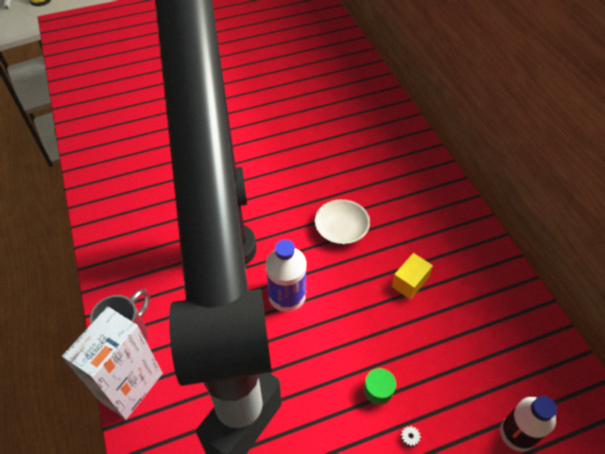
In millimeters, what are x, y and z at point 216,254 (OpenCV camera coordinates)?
(-64, 21, 422)

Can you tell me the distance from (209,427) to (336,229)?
0.584 m

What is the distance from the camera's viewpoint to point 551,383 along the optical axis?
0.892m

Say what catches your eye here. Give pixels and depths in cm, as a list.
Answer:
- box (114, 362): 75.5 cm
- cylinder (379, 386): 85.8 cm

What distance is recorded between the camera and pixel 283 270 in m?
0.878

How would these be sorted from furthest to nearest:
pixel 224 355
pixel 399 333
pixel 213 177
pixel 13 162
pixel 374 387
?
pixel 13 162 > pixel 399 333 > pixel 374 387 > pixel 213 177 > pixel 224 355

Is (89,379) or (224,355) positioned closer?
(224,355)

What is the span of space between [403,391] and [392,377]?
38mm

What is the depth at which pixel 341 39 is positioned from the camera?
1420 millimetres

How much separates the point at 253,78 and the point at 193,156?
3.087 feet

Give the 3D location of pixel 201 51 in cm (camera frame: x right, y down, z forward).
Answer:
(-8.3, -14.4, 46.5)

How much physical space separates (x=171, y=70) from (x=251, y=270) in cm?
59.4

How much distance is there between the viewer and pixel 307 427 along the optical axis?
85.2 cm

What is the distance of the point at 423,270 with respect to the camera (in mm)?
967

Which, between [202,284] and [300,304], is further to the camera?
[300,304]

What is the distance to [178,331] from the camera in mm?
400

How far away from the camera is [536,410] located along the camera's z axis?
0.748 metres

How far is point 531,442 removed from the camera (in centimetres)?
79.2
